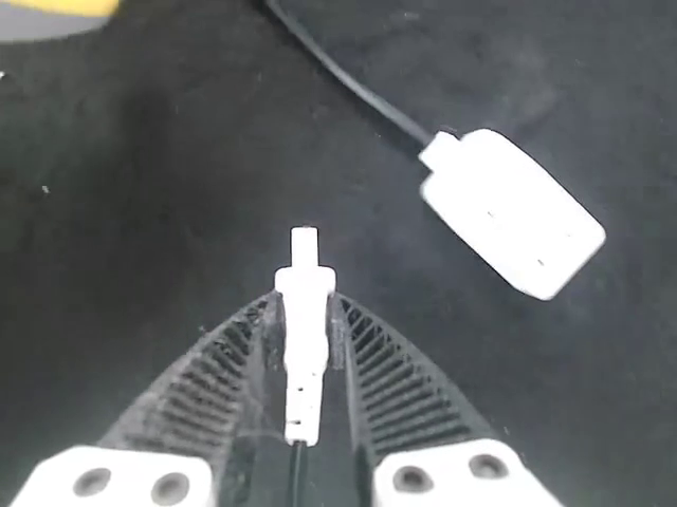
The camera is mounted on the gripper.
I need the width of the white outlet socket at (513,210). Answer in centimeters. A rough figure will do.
3 cm
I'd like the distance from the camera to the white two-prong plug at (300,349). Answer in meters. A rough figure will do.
0.12 m
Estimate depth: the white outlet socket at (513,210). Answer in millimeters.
149 mm
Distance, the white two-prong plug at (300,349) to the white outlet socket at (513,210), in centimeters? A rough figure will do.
8 cm
